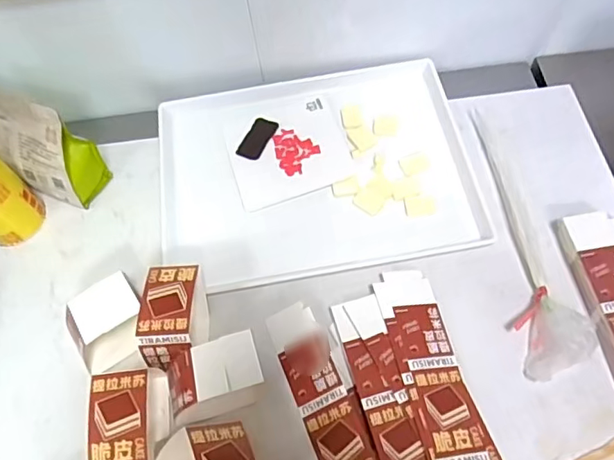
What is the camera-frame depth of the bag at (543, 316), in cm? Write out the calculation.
Opposite edges: (469, 111), (573, 366)
Real size across the view ≈ 34.8 cm
Size in the image = √((573 − 469)² + (366 − 111)²) = 275 px
Focal length ≈ 530 px
Depth = focal length × real size / size in the image = 530 × 34.8 / 275 = 67.1 cm
